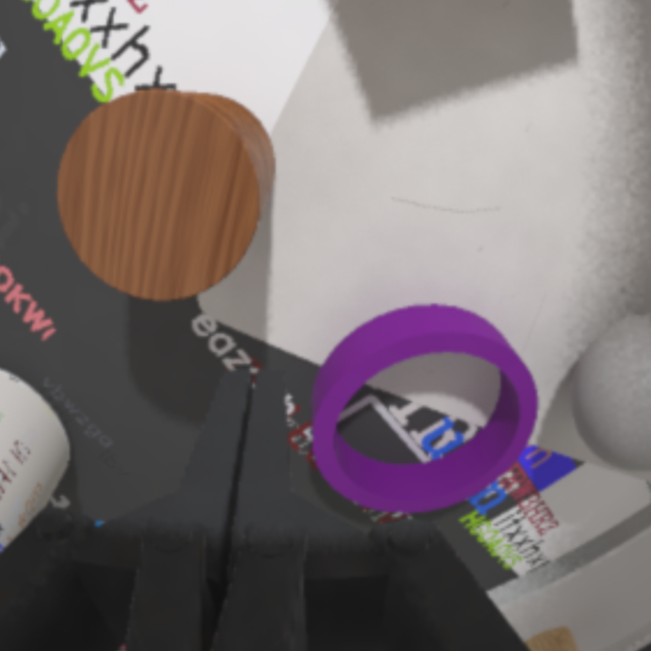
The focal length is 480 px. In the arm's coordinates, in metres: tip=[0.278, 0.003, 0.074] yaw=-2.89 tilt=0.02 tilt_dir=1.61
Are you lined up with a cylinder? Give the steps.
Cylinder: at (165, 191)
Where the gripper would land: (280, 262)
Offset right in the picture ≈ -0.023 m
Offset up in the picture ≈ 0.038 m
Picture right, in the arm's axes = (cos(yaw), sin(yaw)) = (cos(-2.89), sin(-2.89)) = (-0.969, -0.249)
Picture up, in the arm's axes = (-sin(yaw), cos(yaw)) = (0.249, -0.969)
Move = offset right · picture right + offset up · picture up = -0.023 · (-0.969, -0.249) + 0.038 · (0.249, -0.969) = (0.032, -0.031) m
Target = tip + move = (0.278, 0.003) + (0.032, -0.031) = (0.310, -0.028) m
Distance to move = √(0.032² + (-0.031)²) = 0.045 m
Lined up (within 0.02 m)? 0.045 ≥ 0.02, so no
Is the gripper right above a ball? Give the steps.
Ball: at (645, 392)
Where the gripper would land: (280, 262)
Offset right in the picture ≈ 0.129 m
Offset up in the picture ≈ -0.033 m
Picture right, in the arm's axes = (cos(yaw), sin(yaw)) = (cos(-2.89), sin(-2.89)) = (-0.969, -0.249)
Picture up, in the arm's axes = (-sin(yaw), cos(yaw)) = (0.249, -0.969)
Move = offset right · picture right + offset up · picture up = 0.129 · (-0.969, -0.249) + (-0.033) · (0.249, -0.969) = (-0.133, 0.000) m
Target = tip + move = (0.278, 0.003) + (-0.133, 0.000) = (0.145, 0.003) m
Distance to move = √((-0.133)² + 0.000²) = 0.133 m
Lined up (within 0.02 m)? 0.133 ≥ 0.02, so no
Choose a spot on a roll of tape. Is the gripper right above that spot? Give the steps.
Roll of tape: at (443, 471)
Where the gripper would land: (280, 262)
Offset right in the picture ≈ 0.070 m
Offset up in the picture ≈ -0.100 m
Picture right, in the arm's axes = (cos(yaw), sin(yaw)) = (cos(-2.89), sin(-2.89)) = (-0.969, -0.249)
Picture up, in the arm's axes = (-sin(yaw), cos(yaw)) = (0.249, -0.969)
Move = offset right · picture right + offset up · picture up = 0.070 · (-0.969, -0.249) + (-0.100) · (0.249, -0.969) = (-0.093, 0.079) m
Target = tip + move = (0.278, 0.003) + (-0.093, 0.079) = (0.185, 0.082) m
Distance to move = √((-0.093)² + 0.079²) = 0.122 m
Lined up (within 0.02 m)? 0.122 ≥ 0.02, so no
